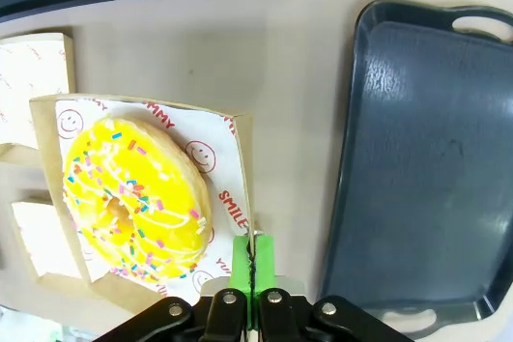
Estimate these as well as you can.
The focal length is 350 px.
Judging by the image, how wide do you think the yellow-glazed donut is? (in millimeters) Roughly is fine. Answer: 78
